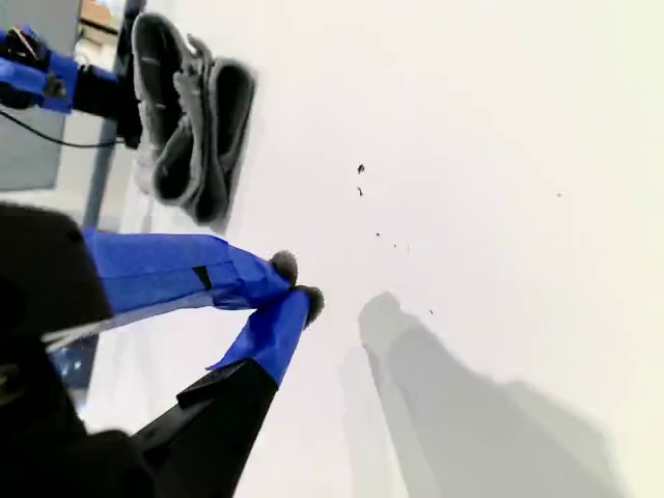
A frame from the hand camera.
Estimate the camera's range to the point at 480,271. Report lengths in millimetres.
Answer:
119 mm
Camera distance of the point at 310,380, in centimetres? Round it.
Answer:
18 cm
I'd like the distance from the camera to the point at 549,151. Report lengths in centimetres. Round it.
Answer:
11 cm
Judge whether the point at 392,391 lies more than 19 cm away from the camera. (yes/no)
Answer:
no
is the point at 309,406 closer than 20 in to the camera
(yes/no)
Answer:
yes
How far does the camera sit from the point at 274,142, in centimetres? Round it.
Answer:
24 cm
